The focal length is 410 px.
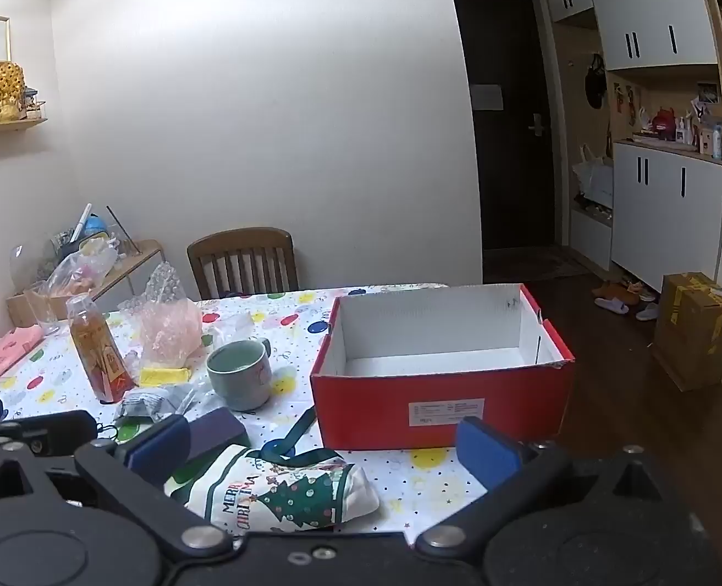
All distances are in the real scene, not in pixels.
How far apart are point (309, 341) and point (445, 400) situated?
0.359m

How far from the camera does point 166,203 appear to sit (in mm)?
1495

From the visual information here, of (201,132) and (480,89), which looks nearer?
(201,132)

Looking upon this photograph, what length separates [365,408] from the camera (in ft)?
1.386

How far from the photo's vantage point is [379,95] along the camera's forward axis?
1.376m

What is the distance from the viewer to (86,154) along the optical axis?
138.4cm

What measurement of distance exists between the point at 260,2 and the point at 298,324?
4.130 feet

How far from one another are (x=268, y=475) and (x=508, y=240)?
3155mm

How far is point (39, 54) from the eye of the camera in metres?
1.090

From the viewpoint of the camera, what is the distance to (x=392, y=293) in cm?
59.8

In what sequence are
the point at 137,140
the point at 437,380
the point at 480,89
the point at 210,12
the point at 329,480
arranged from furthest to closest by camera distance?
the point at 480,89 → the point at 137,140 → the point at 210,12 → the point at 437,380 → the point at 329,480

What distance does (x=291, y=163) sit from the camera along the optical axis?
1.464 m

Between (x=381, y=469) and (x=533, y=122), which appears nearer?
(x=381, y=469)

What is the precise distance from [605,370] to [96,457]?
200.9 cm

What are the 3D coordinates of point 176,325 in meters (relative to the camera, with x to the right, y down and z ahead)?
(-0.306, 0.051, 0.631)

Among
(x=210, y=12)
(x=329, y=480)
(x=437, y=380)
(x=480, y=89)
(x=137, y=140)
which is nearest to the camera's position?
(x=329, y=480)

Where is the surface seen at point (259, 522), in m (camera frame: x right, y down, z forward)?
(-0.094, 0.218, 0.338)

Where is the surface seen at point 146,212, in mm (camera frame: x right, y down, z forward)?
(-872, -348, 1501)

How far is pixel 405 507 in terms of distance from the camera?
14.56 inches

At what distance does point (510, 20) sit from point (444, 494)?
3.362 metres

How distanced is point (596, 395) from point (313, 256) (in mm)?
1328

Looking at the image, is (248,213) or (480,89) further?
(480,89)

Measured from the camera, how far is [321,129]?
1.419 metres
